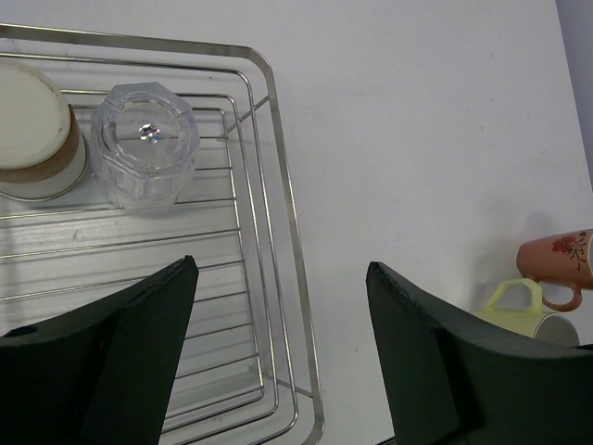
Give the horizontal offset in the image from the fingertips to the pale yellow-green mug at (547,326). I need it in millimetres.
282 to the right

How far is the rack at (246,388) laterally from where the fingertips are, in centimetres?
4.3 to the left

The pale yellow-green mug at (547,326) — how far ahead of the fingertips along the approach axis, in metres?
0.087

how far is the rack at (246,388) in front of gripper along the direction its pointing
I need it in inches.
0.8

